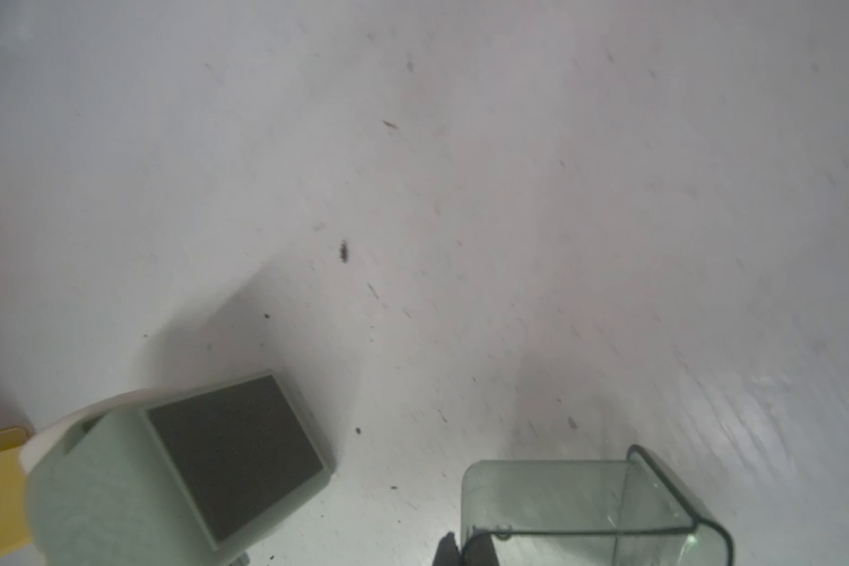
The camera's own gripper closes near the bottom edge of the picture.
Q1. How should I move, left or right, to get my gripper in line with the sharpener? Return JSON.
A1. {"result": "left"}

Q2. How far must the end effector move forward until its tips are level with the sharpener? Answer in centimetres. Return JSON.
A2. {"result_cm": 0.5}

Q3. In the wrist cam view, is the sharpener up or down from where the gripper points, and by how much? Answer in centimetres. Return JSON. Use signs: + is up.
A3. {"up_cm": 0.5}

